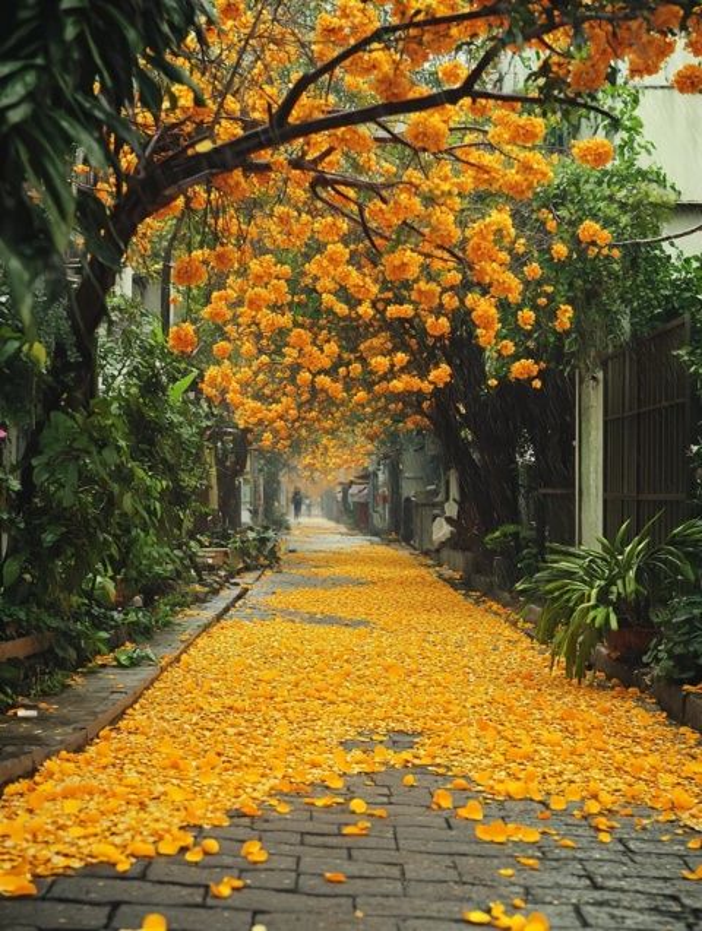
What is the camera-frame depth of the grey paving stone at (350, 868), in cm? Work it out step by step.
Opposite edges: (300, 870), (400, 862)
Real size parallel to the image plane: about 37.1 cm
Size in pixels = sqrt((400 - 300)^2 + (870 - 862)^2) = 100 px
Focal length: about 1070 px
Distance = focal length * real size / size in pixels = 1070 * 37.1 / 100 = 397.0 cm
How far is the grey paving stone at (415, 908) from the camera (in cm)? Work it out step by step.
Opposite edges: (354, 909), (464, 910)
Real size parallel to the image plane: about 36.4 cm
Size in pixels = sqrt((464 - 354)^2 + (910 - 909)^2) = 110 px
Distance = focal length * real size / size in pixels = 1070 * 36.4 / 110 = 354.1 cm
